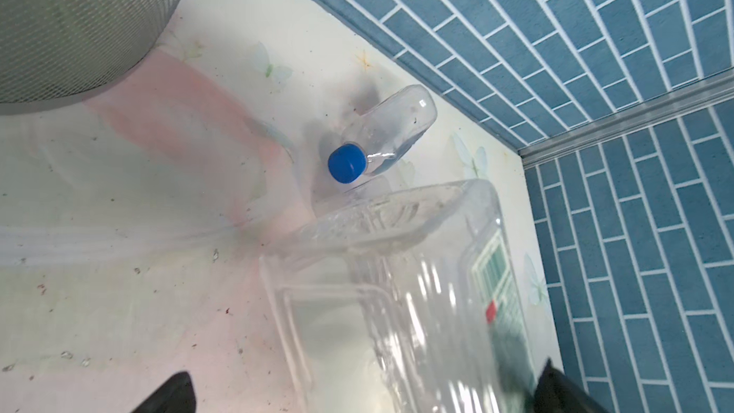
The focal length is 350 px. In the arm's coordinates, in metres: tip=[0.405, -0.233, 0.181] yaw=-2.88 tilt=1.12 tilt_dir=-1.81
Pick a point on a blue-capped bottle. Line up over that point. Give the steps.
Blue-capped bottle: at (384, 132)
Spot straight below the gripper: (148, 376)
Offset right in the picture ≈ 0.144 m
Offset up in the picture ≈ 0.189 m
Picture right, in the arm's axes = (cos(yaw), sin(yaw)) = (cos(-2.88), sin(-2.88)) = (-0.966, -0.259)
Picture up, in the arm's axes = (-sin(yaw), cos(yaw)) = (0.259, -0.966)
Move = offset right × picture right + offset up × picture up = 0.144 × (-0.966, -0.259) + 0.189 × (0.259, -0.966) = (-0.090, -0.220) m
New position = tip + move = (0.405, -0.233) + (-0.090, -0.220) = (0.315, -0.453) m
Distance to move = √((-0.090)² + (-0.220)²) = 0.238 m
Lined up already (within 0.02 m)? 0.238 ≥ 0.02, so no
